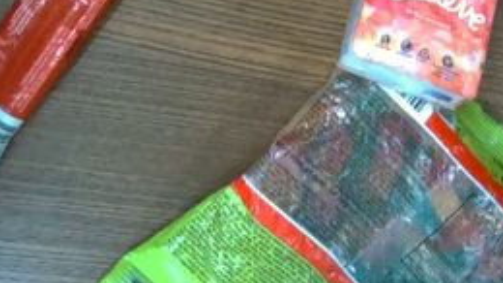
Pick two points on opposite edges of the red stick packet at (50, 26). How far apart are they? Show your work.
Actual span: about 3.0 cm
Endpoints: (16, 2), (80, 48)
Apparent span = sqrt((80 - 16)^2 + (48 - 2)^2) = 79 px
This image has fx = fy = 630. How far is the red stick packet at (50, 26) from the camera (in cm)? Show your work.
Depth = focal length * actual span / apparent span = 630 * 3.0 / 79 = 23.9 cm
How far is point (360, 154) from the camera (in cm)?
25.6
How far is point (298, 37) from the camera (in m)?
0.270
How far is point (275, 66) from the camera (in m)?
0.271
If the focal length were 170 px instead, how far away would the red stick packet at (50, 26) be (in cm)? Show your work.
Depth = focal length * actual span / apparent span = 170 * 3.0 / 79 = 6.5 cm
